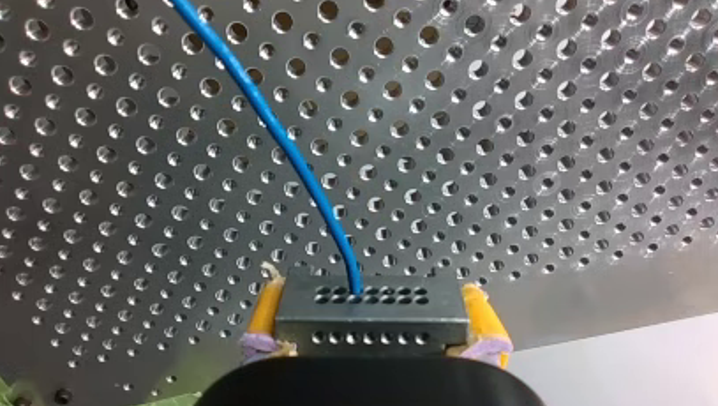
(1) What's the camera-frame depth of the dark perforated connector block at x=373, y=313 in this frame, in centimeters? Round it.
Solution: 11cm
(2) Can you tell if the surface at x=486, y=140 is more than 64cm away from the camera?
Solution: No
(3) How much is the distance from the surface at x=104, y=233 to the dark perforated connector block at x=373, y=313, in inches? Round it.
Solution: 9in
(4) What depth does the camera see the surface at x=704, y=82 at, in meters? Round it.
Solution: 0.25m
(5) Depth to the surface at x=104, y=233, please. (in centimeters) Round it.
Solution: 29cm
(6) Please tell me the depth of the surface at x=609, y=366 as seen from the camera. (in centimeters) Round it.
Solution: 38cm
